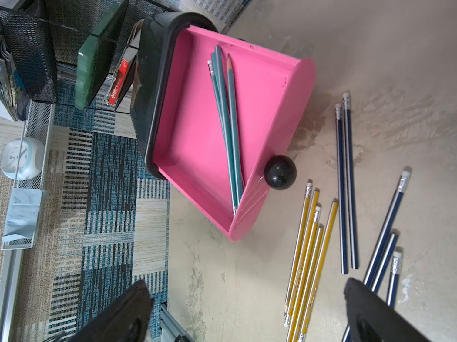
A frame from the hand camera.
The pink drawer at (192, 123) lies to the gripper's left.
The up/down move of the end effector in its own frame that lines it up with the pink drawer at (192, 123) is 2.3 cm up.
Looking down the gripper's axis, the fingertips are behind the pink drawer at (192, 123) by 22.4 cm.
